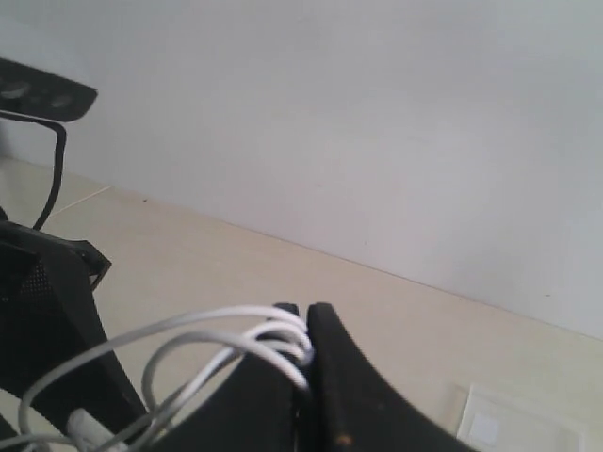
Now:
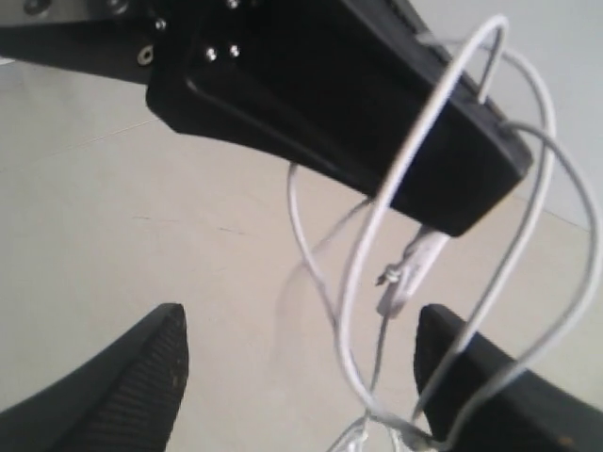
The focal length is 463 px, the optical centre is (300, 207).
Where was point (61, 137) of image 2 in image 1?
out of view
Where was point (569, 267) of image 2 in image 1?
[396, 314]
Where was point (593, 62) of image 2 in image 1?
[369, 143]
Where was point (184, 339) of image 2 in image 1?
on the gripper
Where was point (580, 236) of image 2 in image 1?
[400, 284]
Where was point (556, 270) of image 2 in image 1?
[386, 319]
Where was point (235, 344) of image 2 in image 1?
out of view
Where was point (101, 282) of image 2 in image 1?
out of view
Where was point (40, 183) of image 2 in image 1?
out of view
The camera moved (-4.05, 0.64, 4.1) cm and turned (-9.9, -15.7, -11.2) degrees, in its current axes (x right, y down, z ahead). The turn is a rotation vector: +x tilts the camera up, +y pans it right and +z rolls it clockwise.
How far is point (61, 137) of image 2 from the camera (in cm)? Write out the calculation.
Same point in image 1: out of view, so can't triangulate
Depth ≈ 86.0 cm
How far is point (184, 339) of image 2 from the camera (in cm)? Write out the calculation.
Same point in image 1: it moves with the camera, so can't triangulate
Depth ≈ 11.7 cm
